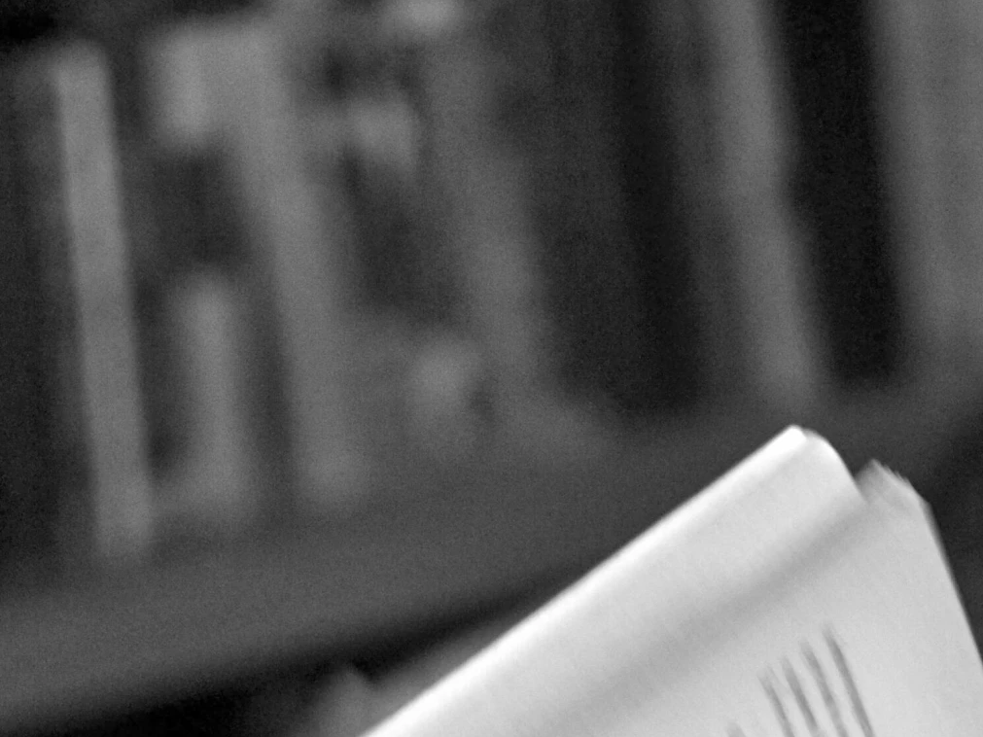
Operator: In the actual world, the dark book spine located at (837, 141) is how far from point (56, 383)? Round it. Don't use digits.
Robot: one foot
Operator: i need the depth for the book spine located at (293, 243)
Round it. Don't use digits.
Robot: five feet
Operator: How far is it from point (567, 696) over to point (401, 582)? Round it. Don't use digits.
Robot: two feet
